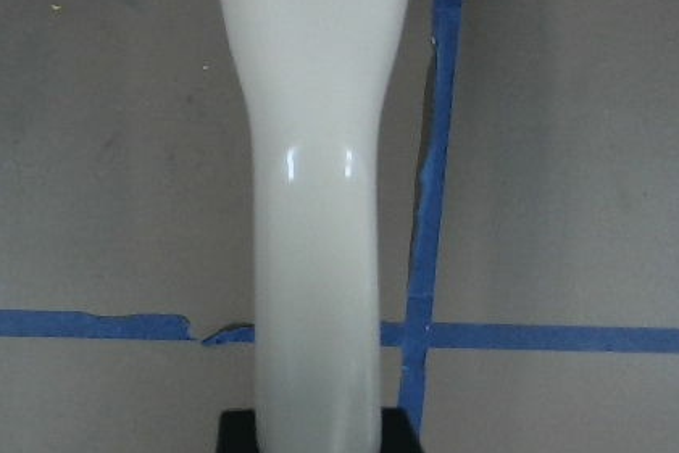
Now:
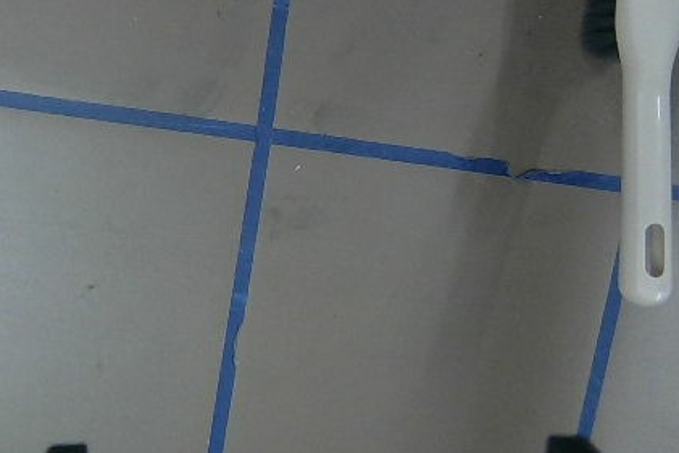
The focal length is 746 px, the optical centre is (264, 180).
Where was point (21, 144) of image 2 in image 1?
out of view
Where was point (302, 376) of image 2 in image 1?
out of view
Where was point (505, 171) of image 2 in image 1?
[184, 332]
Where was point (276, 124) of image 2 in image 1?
out of view
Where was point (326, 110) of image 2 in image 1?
out of view
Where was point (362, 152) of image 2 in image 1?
out of view
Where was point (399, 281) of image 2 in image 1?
out of view
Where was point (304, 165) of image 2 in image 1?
out of view
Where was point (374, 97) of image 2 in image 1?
out of view
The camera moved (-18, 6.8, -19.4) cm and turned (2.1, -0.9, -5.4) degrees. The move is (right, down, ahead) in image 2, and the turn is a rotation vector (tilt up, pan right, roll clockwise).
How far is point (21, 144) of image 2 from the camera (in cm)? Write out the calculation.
Match in image 1: out of view, so can't triangulate
Depth by eye ≈ 45.2 cm
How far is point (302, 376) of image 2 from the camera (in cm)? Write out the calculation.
Match in image 1: out of view, so can't triangulate
Depth by eye ≈ 47.8 cm
